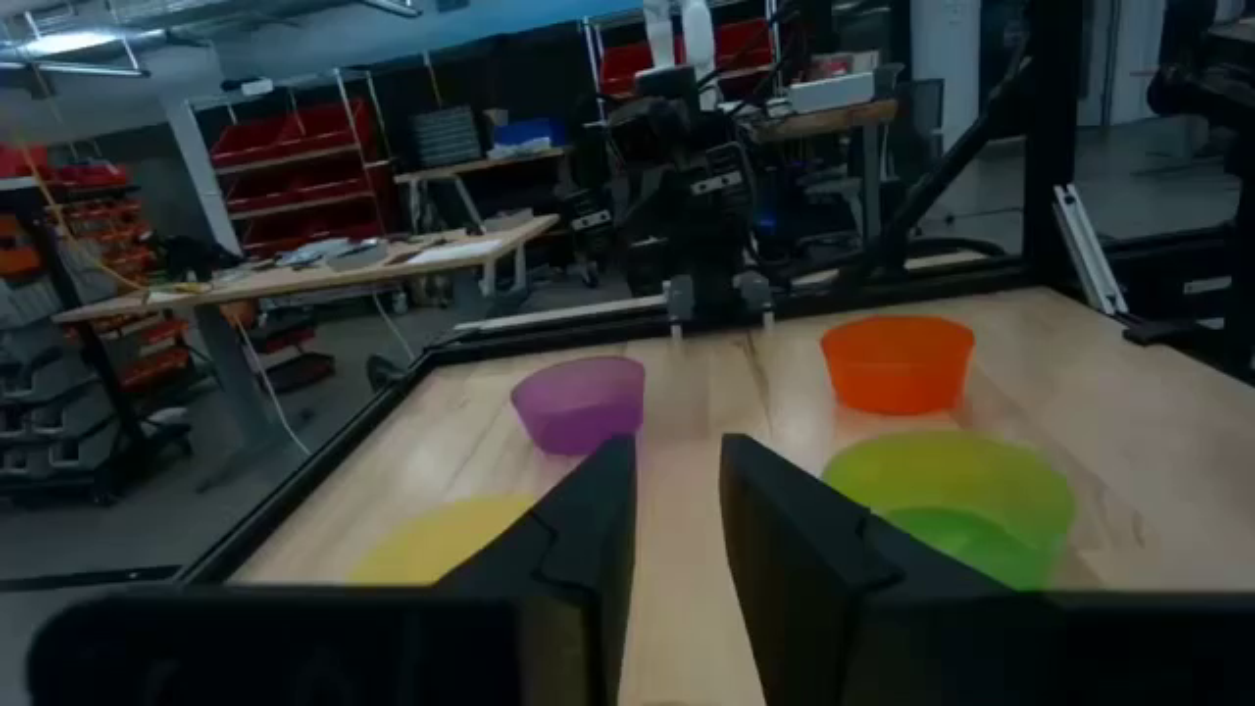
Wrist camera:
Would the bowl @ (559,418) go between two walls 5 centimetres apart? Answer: No
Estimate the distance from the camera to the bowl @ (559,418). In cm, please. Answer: 52.1 centimetres
